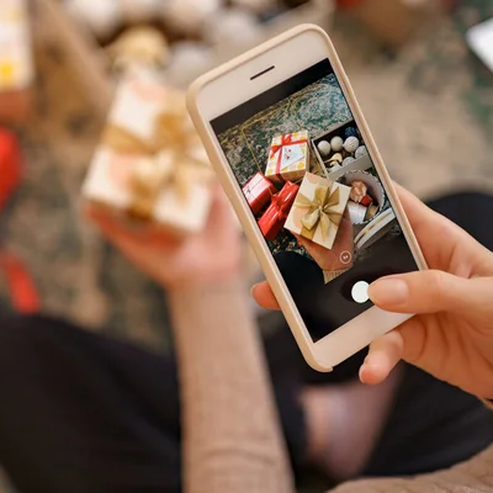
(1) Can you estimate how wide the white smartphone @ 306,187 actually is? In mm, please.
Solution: 68mm
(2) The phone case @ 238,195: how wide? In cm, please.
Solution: 7.0cm
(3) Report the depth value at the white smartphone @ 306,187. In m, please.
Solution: 0.462m
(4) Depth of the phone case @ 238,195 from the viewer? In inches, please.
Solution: 18.0in
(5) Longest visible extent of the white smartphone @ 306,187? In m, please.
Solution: 0.140m
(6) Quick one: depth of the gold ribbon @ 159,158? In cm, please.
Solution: 64.7cm
